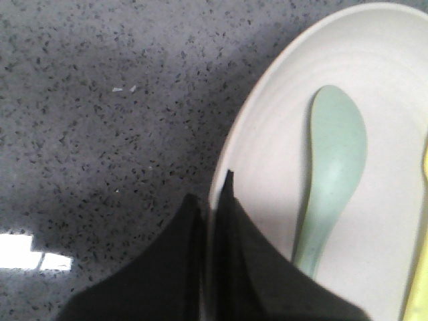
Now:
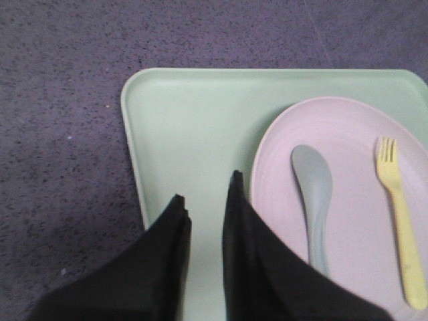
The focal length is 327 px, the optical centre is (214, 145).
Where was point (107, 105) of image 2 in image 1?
out of view
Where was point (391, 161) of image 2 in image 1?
out of view
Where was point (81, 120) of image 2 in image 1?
out of view
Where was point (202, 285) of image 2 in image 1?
out of view
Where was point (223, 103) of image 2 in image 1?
out of view
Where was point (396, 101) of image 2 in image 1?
out of view
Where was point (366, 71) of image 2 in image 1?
out of view
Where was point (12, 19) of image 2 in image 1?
out of view
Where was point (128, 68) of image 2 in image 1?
out of view
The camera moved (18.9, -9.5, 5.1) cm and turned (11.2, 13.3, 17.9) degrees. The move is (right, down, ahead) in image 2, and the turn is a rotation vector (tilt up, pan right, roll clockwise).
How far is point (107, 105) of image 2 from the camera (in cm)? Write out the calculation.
In image 1: out of view, so can't triangulate
Depth by eye ≈ 25.7 cm
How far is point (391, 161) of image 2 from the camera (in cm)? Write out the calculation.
In image 1: out of view, so can't triangulate
Depth by eye ≈ 34.0 cm
